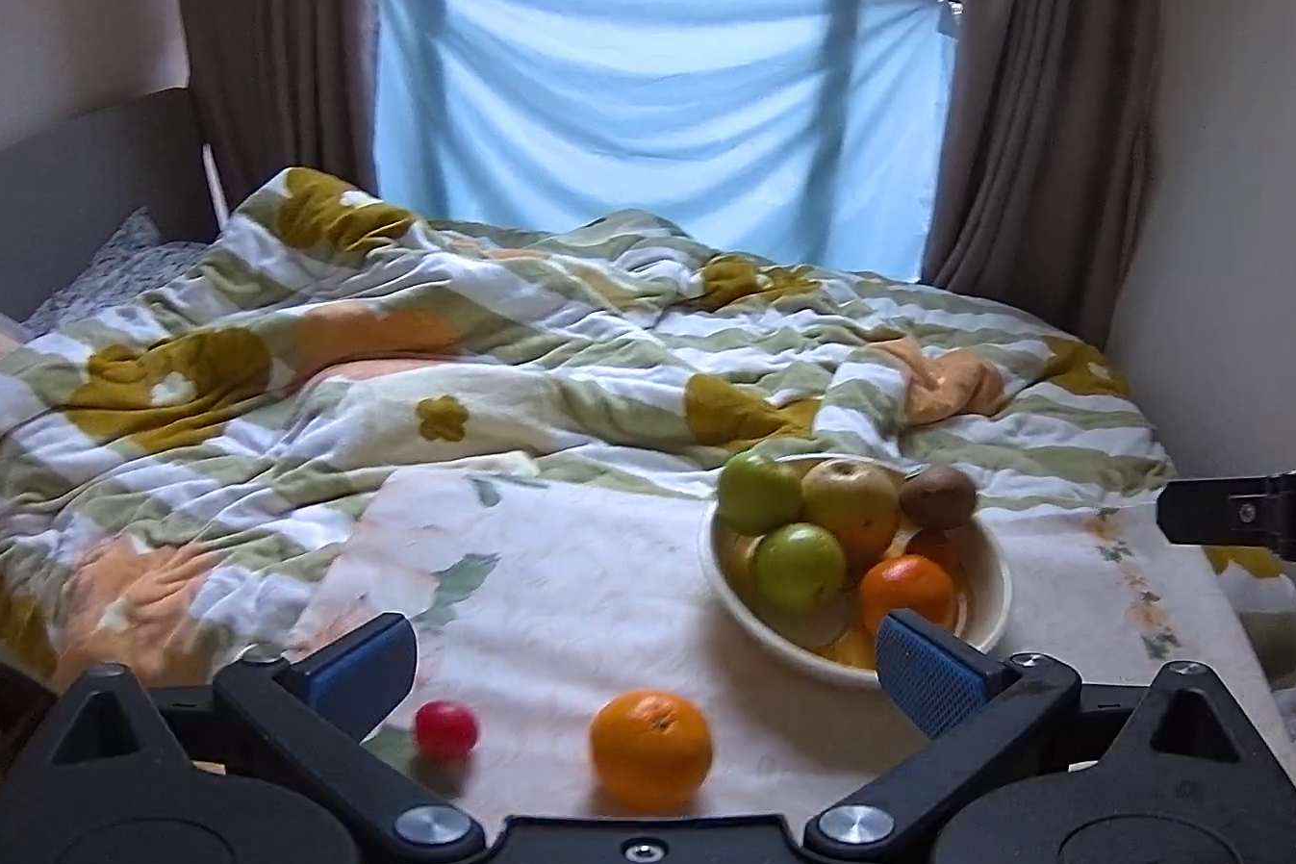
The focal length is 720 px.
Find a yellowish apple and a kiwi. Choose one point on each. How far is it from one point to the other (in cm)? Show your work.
Yellowish apple: at (851, 500), depth: about 40.1 cm
Kiwi: at (937, 495), depth: about 40.3 cm
Difference in the image plane: about 5.6 cm
Depth difference = 40.3 - 40.1 = 0.2 cm
Total distance = sqrt(difference in the image plane^2 + depth difference^2) = sqrt(5.6^2 + 0.2^2) = 5.6 cm
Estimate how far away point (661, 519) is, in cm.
46.6
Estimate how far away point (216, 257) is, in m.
0.957
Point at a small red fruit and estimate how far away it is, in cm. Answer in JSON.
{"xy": [445, 730], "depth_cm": 30.5}
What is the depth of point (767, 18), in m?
1.267
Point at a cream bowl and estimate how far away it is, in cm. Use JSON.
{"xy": [990, 592], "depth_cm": 39.2}
